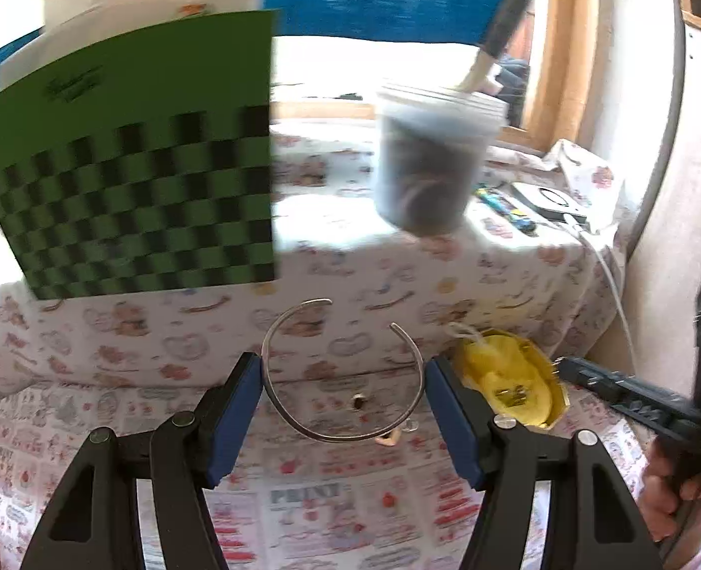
nearer the camera? pixel (592, 264) or the printed cloth at (292, 520)
The printed cloth at (292, 520)
Find the depth of pixel (555, 211).
Around 258 mm
How far apart are pixel (215, 339) and the printed cloth at (292, 520) in real space, point to point?
Around 149 mm
How much distance lies between pixel (126, 369) and pixel (102, 253), point to point?
Around 145 mm
quick check: pixel (102, 253) or pixel (215, 339) closer to cam?
Pixel (102, 253)
Work out how far pixel (334, 278) is from the camera's viewpoint.
Around 199 mm
